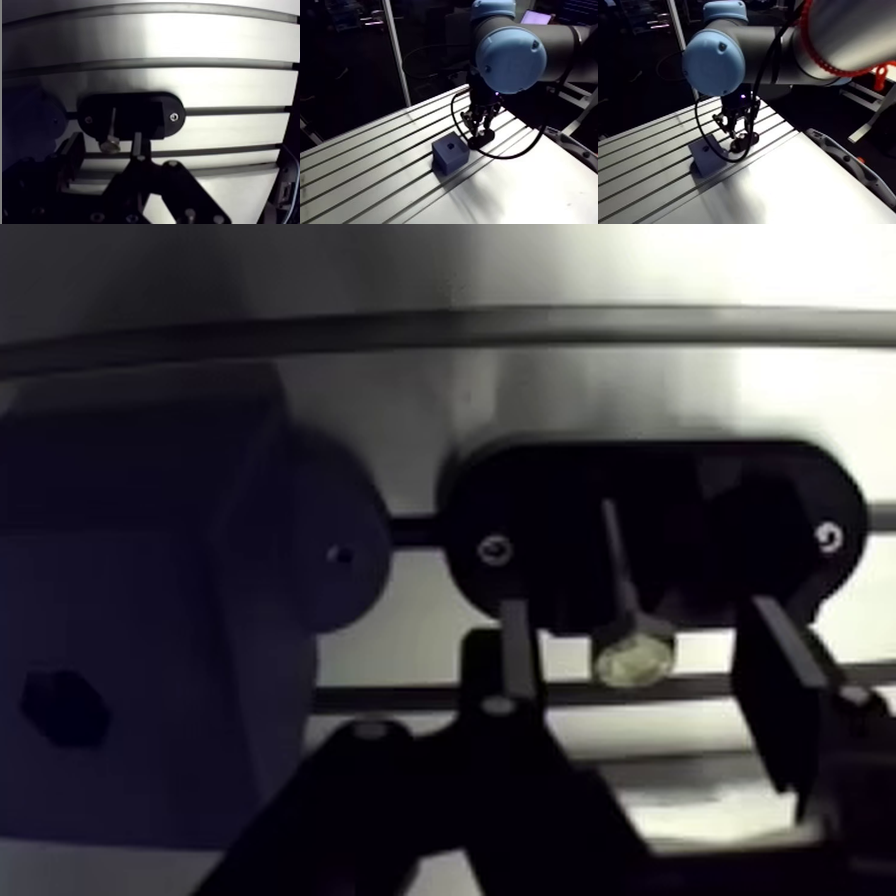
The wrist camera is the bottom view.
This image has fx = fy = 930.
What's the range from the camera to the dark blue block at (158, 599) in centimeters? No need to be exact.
15 cm

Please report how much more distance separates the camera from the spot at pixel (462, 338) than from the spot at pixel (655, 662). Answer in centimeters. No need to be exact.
3 cm

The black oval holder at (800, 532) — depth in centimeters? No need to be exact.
19 cm

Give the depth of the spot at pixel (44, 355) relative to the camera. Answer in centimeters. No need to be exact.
21 cm

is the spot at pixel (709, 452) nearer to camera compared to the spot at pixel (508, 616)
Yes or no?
no

